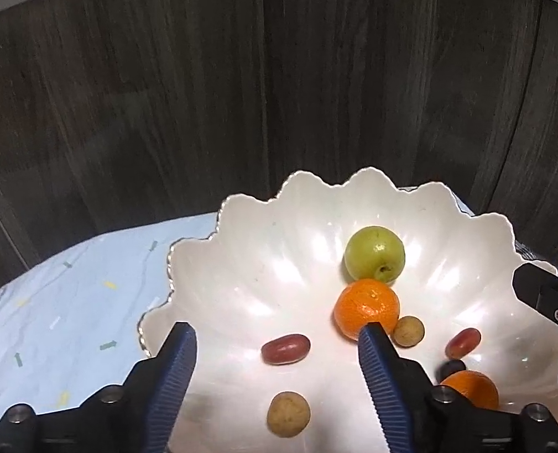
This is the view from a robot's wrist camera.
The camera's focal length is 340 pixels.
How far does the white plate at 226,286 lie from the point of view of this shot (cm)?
Approximately 24.2 cm.
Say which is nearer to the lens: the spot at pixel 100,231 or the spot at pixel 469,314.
The spot at pixel 469,314.
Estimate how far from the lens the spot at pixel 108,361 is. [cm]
Approximately 22.0 cm.
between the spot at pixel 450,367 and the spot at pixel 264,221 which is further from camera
The spot at pixel 264,221.
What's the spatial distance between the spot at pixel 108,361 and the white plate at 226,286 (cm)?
Approximately 11.0 cm.
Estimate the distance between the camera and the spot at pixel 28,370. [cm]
Approximately 20.2 cm.
